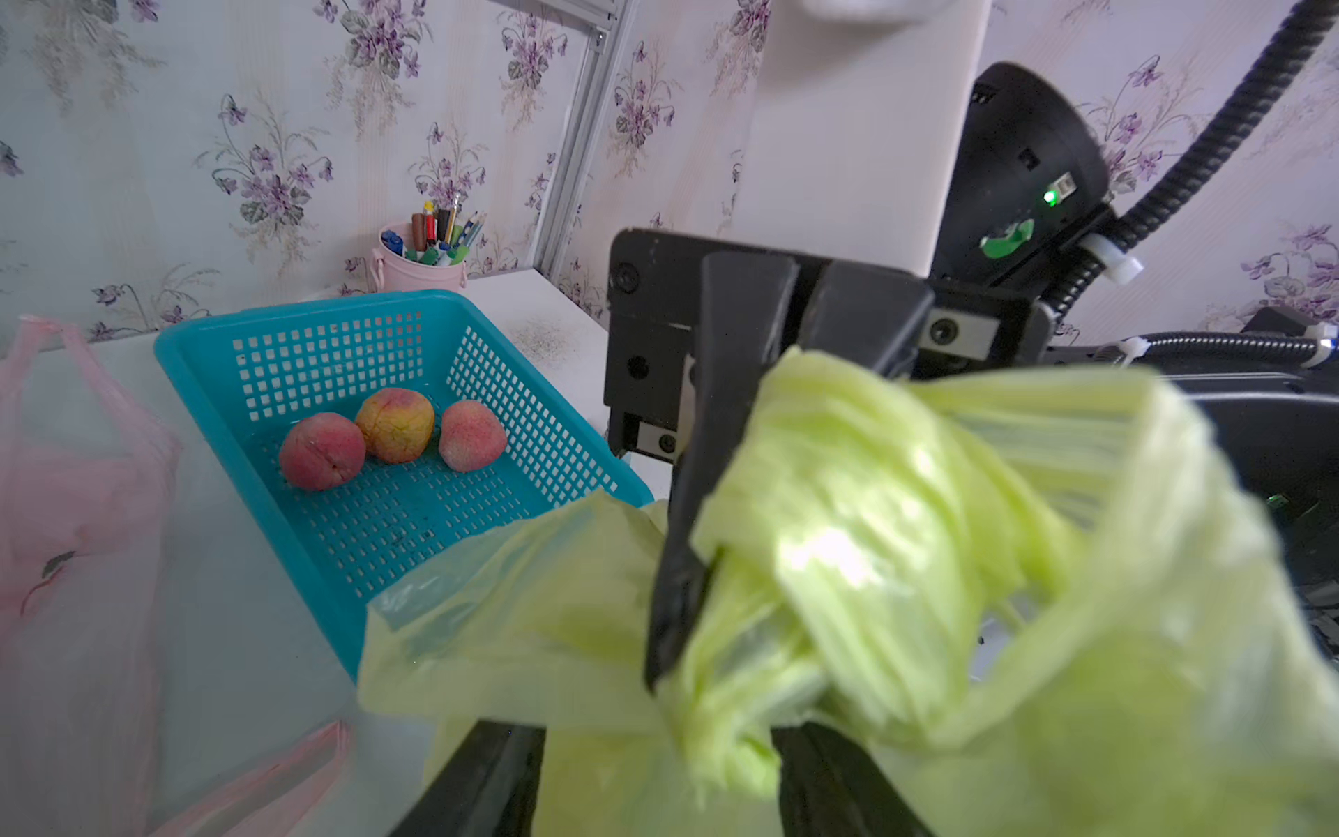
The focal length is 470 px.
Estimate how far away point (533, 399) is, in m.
0.503
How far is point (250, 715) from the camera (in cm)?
31.0
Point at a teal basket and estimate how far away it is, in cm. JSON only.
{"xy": [262, 367], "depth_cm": 42.0}
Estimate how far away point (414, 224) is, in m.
0.574
